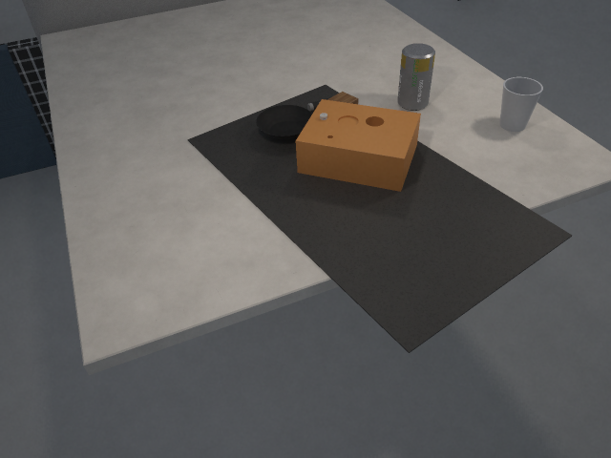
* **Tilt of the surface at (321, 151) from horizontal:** 90°
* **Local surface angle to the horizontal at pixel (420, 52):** 2°
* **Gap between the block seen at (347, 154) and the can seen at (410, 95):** 12.3 cm
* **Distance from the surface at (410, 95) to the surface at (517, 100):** 21.0 cm
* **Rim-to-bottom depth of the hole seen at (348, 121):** 0.4 cm
